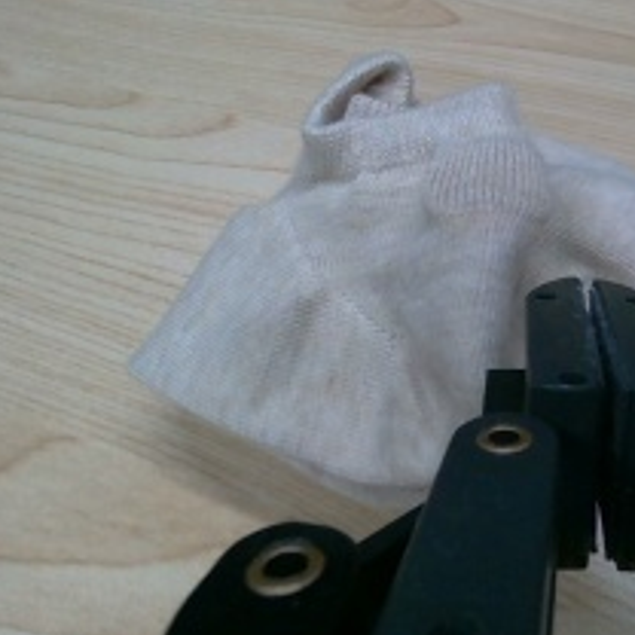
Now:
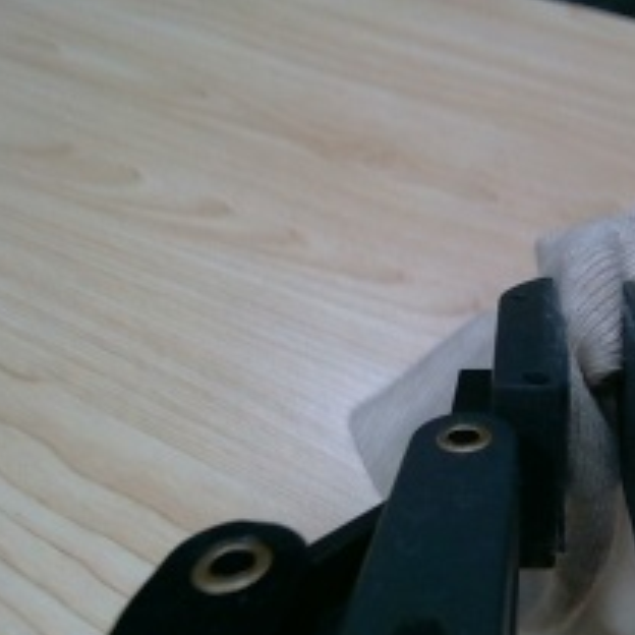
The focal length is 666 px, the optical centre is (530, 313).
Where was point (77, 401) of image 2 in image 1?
out of view
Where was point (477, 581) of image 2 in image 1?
on the gripper
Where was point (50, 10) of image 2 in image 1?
out of view
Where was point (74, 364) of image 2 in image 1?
out of view
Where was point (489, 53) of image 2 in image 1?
out of view
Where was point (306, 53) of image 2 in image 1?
out of view
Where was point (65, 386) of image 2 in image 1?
out of view
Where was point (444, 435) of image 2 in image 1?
on the gripper
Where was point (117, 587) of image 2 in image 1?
out of view
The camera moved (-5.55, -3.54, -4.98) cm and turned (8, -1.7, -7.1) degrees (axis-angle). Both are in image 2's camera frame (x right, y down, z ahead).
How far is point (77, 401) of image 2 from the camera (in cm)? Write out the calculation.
In image 1: out of view, so can't triangulate
Depth ≈ 21.7 cm
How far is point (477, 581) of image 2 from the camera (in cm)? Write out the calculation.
In image 1: it moves with the camera, so can't triangulate
Depth ≈ 5.2 cm
